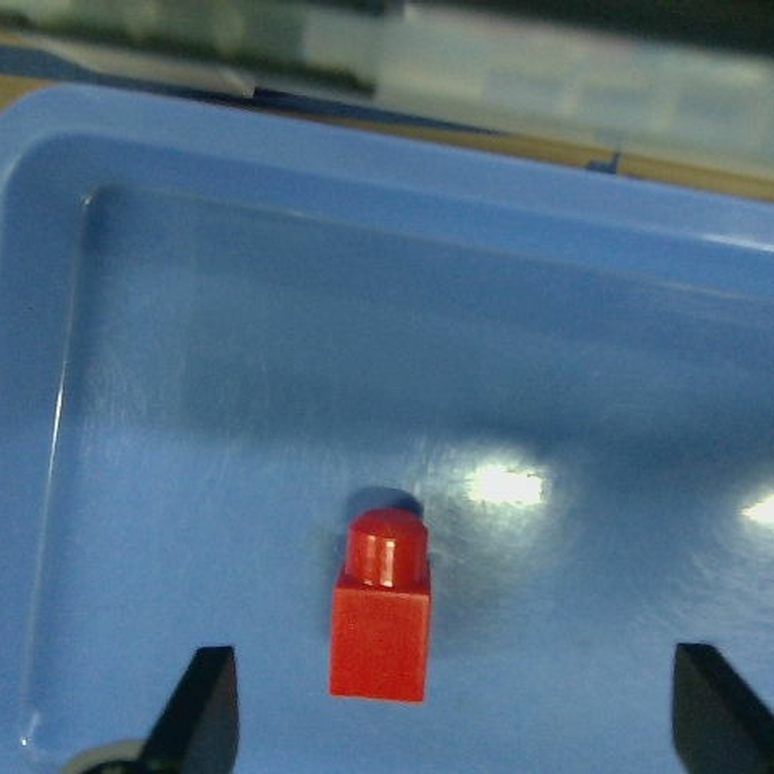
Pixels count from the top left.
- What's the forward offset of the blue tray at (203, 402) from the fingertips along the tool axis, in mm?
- Around 104 mm
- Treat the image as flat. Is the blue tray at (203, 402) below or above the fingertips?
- Above
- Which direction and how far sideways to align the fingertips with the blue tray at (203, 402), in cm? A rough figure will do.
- 8 cm left
